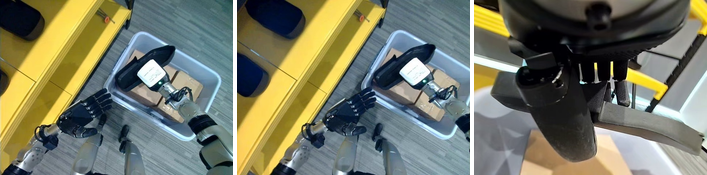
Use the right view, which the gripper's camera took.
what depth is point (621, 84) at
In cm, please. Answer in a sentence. By my estimate, point (621, 84) is 17.7 cm from the camera.
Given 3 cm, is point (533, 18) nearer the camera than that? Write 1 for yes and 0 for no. 0
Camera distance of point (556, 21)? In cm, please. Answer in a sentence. Point (556, 21) lies at roughly 5.2 cm from the camera.
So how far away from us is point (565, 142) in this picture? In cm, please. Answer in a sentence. Looking through the camera, point (565, 142) is about 8.5 cm away.
